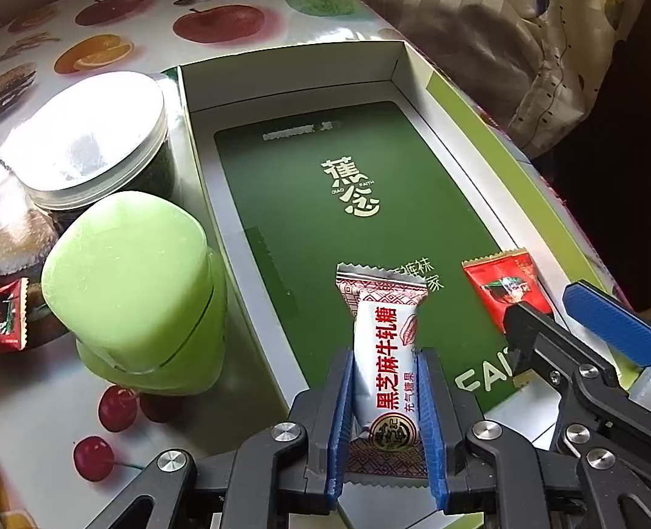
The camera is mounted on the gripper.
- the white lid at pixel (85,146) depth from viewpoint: 11.3 centimetres
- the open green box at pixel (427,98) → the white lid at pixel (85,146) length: 19.4 centimetres
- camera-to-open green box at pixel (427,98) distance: 21.5 centimetres
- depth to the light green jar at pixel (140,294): 8.7 centimetres
